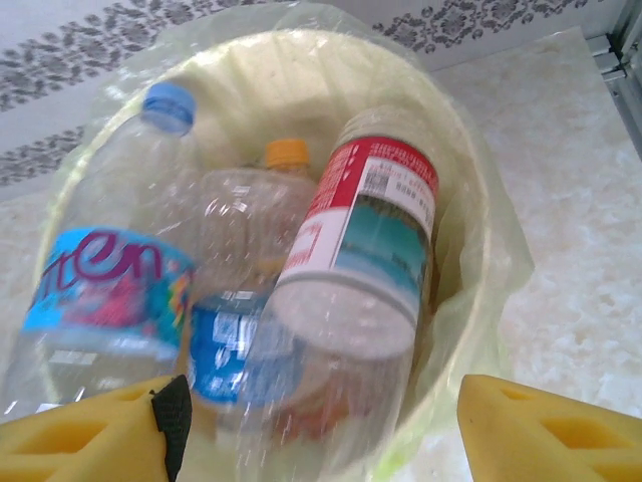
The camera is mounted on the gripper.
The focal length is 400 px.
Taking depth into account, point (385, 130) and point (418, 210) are 5 centimeters apart.
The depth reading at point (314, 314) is 15 centimeters.
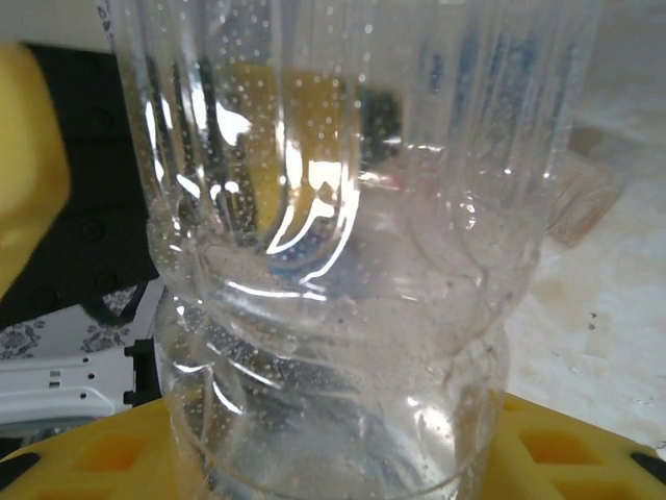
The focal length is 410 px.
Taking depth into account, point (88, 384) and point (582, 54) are 52 centimeters apart.
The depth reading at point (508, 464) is 7 centimeters.
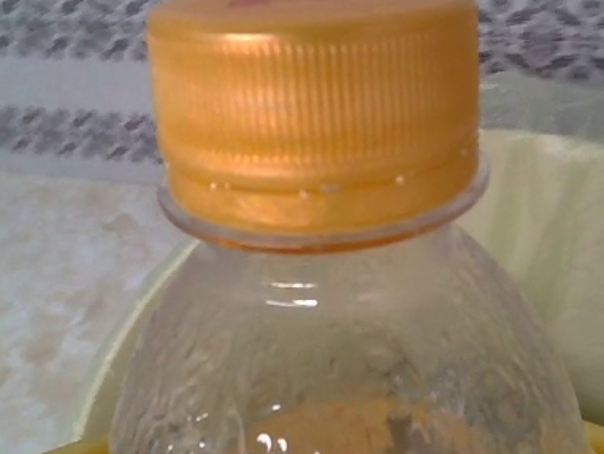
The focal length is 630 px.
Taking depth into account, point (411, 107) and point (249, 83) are 2 centimeters apart.
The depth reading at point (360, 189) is 7 centimeters.
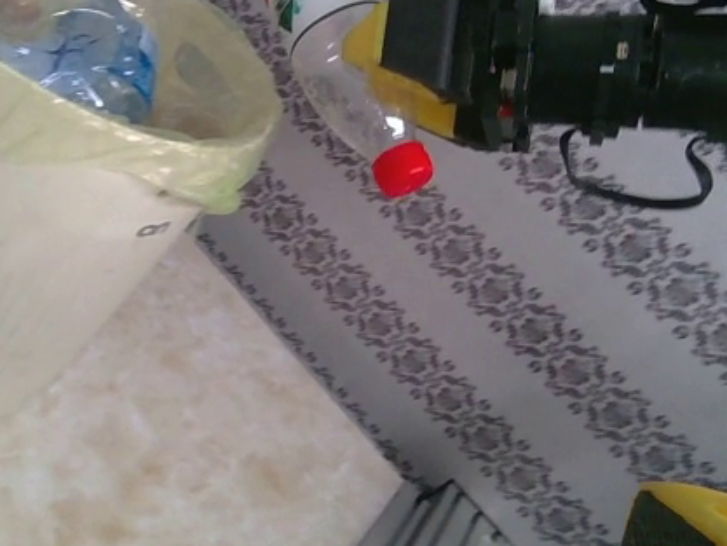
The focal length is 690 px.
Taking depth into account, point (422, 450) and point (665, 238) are 37 centimeters apart.
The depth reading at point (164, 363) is 65 centimeters.
